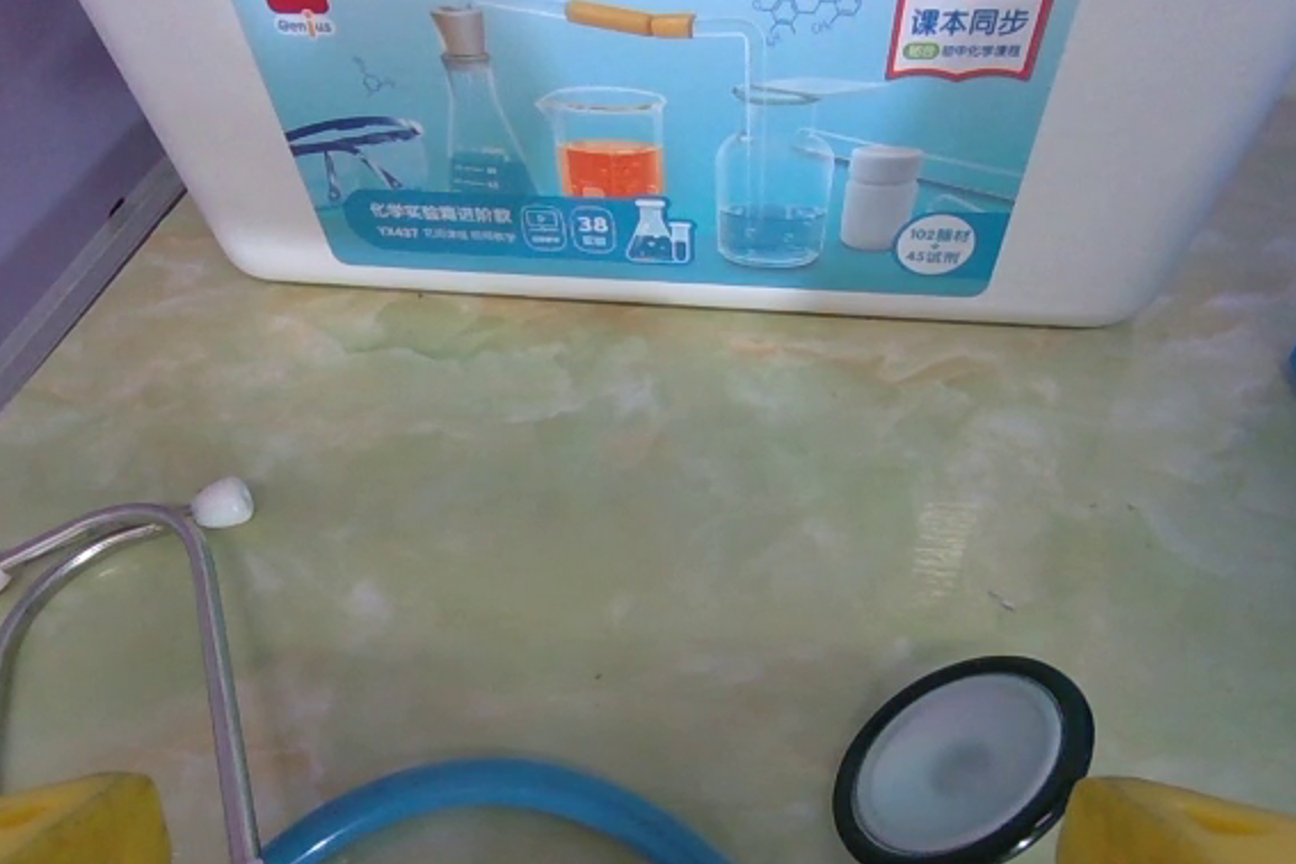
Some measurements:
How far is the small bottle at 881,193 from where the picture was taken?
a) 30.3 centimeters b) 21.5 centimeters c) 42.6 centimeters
b) 21.5 centimeters

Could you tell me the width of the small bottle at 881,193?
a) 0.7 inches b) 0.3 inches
a) 0.7 inches

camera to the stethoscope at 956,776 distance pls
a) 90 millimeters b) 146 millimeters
b) 146 millimeters

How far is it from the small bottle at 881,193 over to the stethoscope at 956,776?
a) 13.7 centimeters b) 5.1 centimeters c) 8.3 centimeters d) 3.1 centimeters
a) 13.7 centimeters

